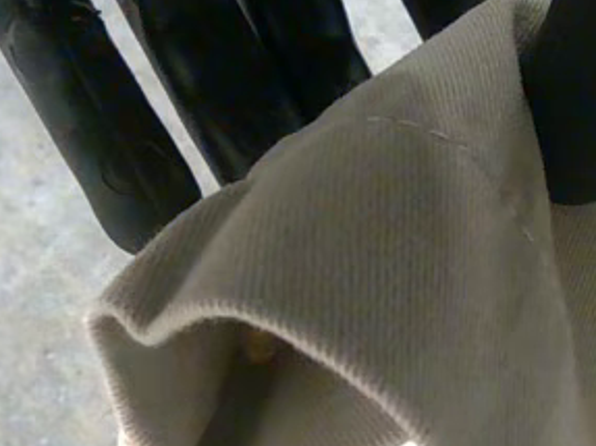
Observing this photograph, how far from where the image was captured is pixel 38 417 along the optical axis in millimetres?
655

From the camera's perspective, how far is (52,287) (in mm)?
663

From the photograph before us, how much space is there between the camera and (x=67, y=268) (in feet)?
2.191

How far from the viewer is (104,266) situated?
0.678 metres
